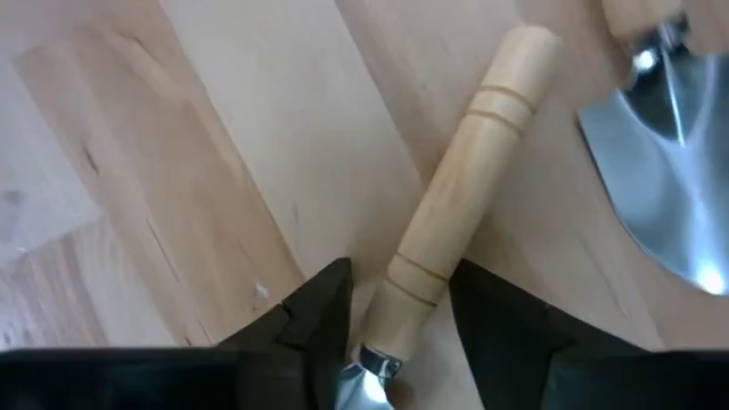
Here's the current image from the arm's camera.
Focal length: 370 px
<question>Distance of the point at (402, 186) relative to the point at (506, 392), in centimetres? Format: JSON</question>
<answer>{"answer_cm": 5.7}</answer>
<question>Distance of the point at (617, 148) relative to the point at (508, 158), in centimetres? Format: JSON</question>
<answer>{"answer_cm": 3.6}</answer>
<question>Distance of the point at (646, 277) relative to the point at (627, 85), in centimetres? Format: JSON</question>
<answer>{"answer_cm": 5.7}</answer>
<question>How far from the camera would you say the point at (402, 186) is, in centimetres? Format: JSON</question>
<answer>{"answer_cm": 10.5}</answer>
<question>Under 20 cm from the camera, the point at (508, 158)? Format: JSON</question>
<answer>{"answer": true}</answer>
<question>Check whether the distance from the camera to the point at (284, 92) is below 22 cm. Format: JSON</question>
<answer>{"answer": true}</answer>
